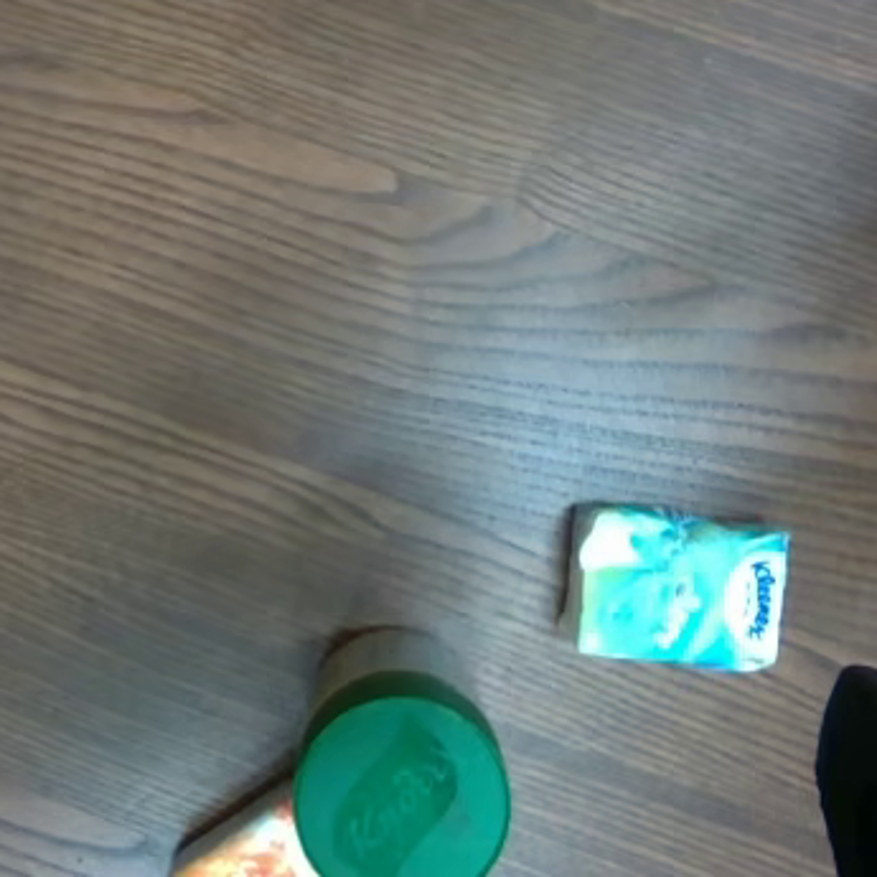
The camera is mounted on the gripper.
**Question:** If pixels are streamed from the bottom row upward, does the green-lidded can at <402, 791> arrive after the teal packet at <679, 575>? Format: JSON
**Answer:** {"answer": "no"}

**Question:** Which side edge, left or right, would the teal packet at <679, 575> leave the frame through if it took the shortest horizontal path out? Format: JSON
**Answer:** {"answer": "right"}

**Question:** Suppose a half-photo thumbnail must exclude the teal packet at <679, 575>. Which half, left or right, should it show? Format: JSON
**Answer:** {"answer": "left"}

